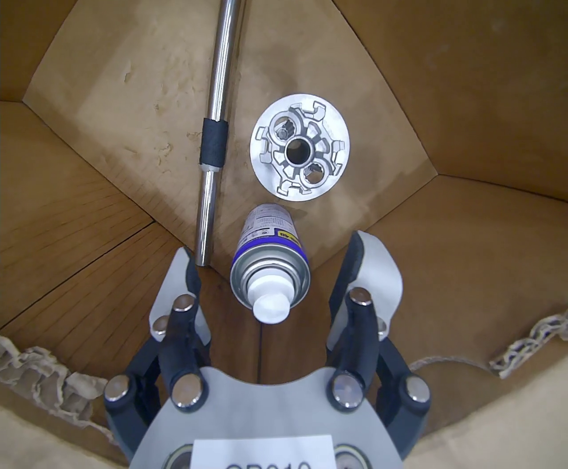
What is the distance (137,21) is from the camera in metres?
0.146

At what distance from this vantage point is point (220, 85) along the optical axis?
16.1 centimetres

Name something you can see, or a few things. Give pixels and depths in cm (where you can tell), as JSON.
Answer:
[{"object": "white nozzle", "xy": [271, 297]}, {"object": "black band", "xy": [217, 125]}, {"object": "round metal flange", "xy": [301, 148], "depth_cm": 19.4}]

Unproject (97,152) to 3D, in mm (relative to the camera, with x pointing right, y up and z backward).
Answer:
(-160, 76, -185)

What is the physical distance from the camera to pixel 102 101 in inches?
6.60

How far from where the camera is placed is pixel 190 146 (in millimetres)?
189

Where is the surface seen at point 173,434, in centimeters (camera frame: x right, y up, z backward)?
(-2.8, -5.4, -5.7)

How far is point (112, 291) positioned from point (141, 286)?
0.069ft

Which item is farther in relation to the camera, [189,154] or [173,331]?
[189,154]

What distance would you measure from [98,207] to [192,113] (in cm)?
11.1

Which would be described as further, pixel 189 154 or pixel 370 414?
pixel 189 154

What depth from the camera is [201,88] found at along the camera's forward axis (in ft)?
0.558

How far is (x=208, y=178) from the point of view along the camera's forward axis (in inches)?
7.44

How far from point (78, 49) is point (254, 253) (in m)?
0.218

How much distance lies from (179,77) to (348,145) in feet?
0.505

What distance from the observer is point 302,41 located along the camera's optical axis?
0.161 meters

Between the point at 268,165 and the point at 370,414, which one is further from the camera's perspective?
the point at 268,165

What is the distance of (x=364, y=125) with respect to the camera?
0.189 meters
